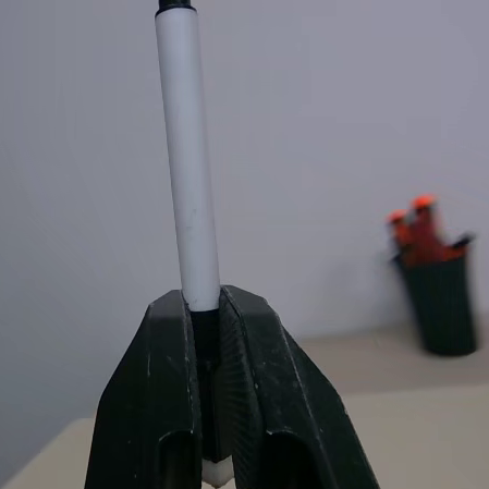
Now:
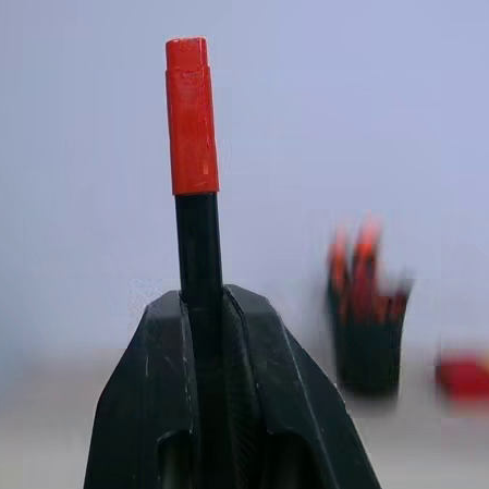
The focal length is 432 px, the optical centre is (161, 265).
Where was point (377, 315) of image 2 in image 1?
[442, 267]
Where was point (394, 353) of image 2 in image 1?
[465, 302]
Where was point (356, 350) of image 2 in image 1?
[427, 302]
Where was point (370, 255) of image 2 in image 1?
[429, 217]
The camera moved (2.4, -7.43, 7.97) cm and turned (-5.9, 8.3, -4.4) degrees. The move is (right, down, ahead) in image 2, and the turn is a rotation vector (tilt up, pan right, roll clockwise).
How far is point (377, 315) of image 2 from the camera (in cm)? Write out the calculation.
Same point in image 1: (442, 267)
Lens distortion: small
Corrected for the turn = (442, 267) rotated by (5.9, -8.3, 4.4) degrees = (361, 242)
Disparity in y = 242 - 315 = -73 px
Pixels from centre = 242 - 265 = -23 px
Depth = (focal length * move down - pixels from centre * move ahead) / disparity = (432 * (-7.43) - (-23) * 7.97) / (-73) = (-3209.76 - (-183.31)) / (-73) = -3026.45 / (-73) = 41.5 cm
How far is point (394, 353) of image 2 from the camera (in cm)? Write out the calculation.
Same point in image 1: (465, 302)
Lens distortion: too large to triangulate
Estimated depth ~ 42.3 cm
